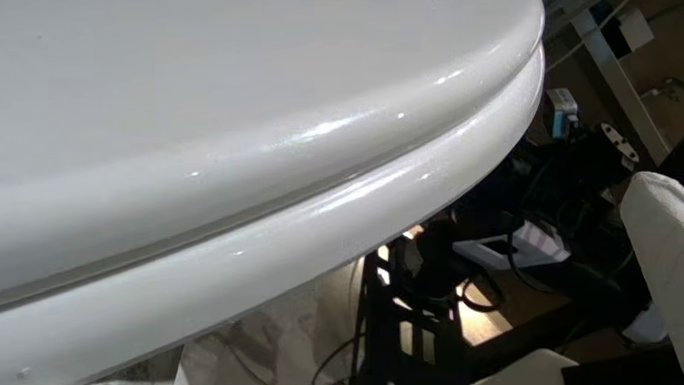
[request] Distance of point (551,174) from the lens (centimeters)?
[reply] About 57.8cm.
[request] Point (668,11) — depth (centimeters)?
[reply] About 134.8cm.
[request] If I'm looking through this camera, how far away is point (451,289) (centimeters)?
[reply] About 63.8cm.
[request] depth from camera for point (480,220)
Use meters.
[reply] About 0.613m.
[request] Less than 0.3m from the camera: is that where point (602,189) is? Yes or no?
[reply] No.
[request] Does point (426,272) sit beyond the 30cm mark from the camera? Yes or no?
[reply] Yes.
